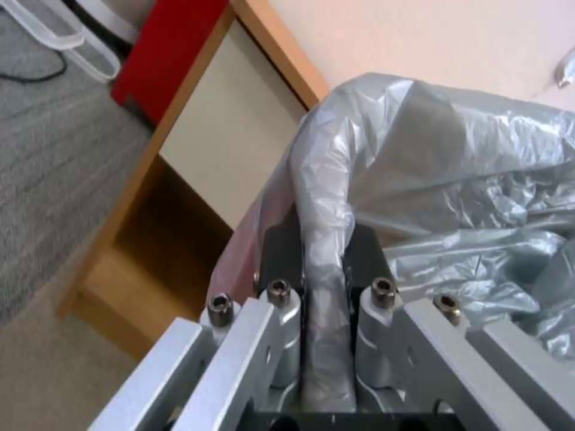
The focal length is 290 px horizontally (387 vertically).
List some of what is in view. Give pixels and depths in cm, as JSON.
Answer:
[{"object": "garbage bag", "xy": [431, 173], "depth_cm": 13.8}]

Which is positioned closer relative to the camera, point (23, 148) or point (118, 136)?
point (23, 148)

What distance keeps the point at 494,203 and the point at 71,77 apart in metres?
0.881

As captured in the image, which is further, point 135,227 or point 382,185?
point 135,227

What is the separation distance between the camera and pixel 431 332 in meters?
0.071

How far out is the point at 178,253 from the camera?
0.576 metres

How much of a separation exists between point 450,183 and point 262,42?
0.206 m

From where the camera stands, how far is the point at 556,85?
24.93 inches

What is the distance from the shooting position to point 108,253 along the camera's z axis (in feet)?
1.503

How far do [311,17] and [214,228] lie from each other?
0.415m

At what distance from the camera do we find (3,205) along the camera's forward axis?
447mm

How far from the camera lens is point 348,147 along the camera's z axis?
11.5 centimetres

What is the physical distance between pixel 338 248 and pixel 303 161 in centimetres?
2.8

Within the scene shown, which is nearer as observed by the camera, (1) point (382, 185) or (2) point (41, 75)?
(1) point (382, 185)

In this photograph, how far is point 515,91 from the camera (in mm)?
641

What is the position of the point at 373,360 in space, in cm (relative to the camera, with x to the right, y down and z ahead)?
(2.6, 3.4, 9.1)

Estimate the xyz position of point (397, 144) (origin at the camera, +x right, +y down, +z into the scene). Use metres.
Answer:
(0.048, -0.024, 0.131)

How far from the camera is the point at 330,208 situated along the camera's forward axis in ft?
0.357
